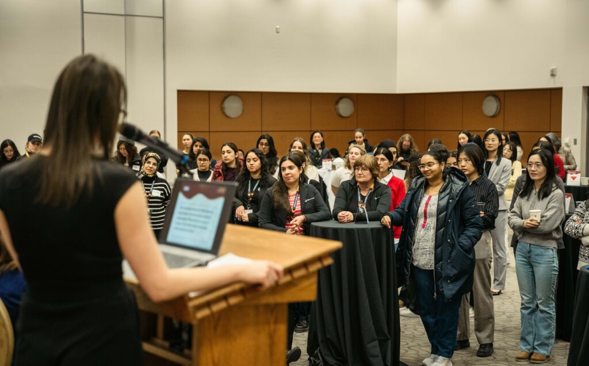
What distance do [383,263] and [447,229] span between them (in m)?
0.53

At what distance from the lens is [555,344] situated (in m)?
5.43

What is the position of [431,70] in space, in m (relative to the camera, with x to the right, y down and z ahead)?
(3.05, -2.51, 14.52)

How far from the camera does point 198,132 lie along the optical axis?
14141mm

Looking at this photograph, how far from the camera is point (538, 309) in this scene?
5.04 meters

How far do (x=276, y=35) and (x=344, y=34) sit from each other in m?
1.69

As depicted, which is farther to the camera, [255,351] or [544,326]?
[544,326]

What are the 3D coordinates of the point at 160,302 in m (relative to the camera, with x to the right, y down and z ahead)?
(-0.41, 0.36, 1.97)

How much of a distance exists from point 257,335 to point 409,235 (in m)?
2.81

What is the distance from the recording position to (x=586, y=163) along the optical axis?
1230 centimetres

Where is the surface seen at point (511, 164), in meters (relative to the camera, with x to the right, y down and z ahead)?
(2.53, -0.22, 7.61)

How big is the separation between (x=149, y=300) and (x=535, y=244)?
12.2ft

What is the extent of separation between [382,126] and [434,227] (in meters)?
11.9

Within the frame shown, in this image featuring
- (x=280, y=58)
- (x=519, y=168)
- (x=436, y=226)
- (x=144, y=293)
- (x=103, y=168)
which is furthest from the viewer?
(x=280, y=58)

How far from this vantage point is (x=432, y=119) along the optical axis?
52.4ft

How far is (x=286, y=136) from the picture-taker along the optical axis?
1522 cm

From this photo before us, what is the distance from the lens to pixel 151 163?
6.45 metres

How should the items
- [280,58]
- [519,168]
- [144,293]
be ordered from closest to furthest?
[144,293]
[519,168]
[280,58]

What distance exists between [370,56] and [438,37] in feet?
5.27

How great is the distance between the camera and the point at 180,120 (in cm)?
1388

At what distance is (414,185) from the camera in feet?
16.3

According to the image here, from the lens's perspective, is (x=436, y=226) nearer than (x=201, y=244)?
No

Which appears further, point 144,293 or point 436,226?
point 436,226
